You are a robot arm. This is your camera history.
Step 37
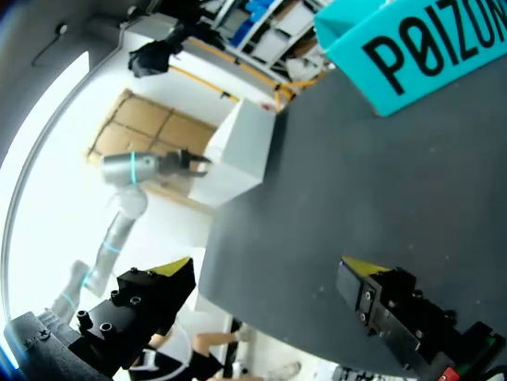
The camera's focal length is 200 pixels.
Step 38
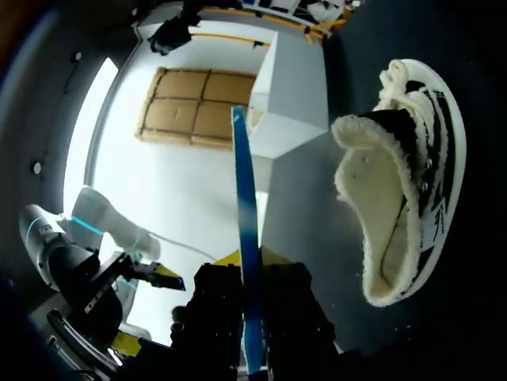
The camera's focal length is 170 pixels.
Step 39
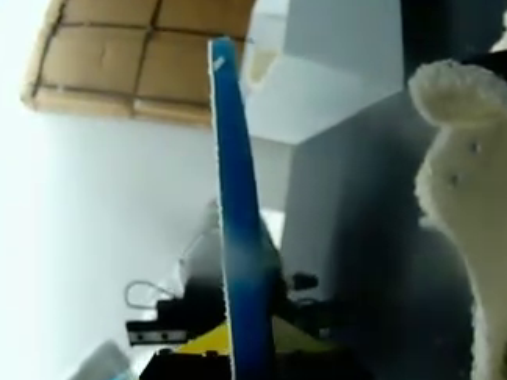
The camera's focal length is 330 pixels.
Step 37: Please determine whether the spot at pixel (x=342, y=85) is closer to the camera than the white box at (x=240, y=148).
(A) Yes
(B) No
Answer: A
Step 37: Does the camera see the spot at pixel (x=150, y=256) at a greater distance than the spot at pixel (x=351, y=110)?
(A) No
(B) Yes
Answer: B
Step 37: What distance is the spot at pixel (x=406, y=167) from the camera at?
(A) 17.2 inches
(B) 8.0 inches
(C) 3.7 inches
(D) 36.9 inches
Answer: B
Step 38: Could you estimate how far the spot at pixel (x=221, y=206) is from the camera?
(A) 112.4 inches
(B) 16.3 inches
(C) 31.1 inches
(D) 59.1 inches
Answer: D
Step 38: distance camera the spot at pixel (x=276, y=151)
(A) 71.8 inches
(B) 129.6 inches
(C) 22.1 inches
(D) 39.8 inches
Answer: C
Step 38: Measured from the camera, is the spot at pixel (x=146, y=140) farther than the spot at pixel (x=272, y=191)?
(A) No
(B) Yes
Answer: B
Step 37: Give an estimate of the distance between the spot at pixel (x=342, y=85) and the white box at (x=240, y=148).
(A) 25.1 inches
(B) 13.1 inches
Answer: B
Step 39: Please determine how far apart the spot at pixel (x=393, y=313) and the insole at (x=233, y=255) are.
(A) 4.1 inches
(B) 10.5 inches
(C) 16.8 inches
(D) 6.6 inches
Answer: B
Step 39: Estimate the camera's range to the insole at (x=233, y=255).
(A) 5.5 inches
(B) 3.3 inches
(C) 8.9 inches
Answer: B
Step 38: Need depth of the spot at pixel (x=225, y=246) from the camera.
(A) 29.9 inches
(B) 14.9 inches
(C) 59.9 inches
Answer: C
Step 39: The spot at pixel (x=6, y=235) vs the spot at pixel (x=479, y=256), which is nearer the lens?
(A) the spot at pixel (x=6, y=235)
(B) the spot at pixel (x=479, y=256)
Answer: B
